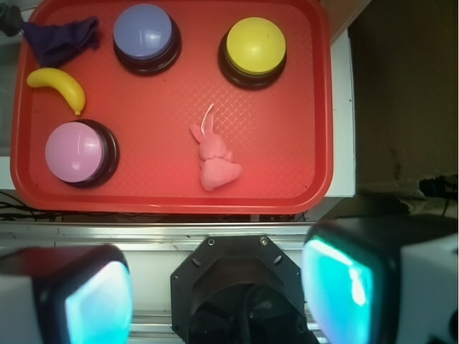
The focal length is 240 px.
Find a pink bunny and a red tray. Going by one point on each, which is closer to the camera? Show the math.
Pink bunny: pixel (219, 170), depth ≈ 26.1 cm
Red tray: pixel (276, 127), depth ≈ 29.7 cm
Comparison: 26.1 < 29.7
Closer to the camera: pink bunny
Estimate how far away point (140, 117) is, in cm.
29.1
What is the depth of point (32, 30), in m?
0.27
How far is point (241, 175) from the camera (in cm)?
29.4
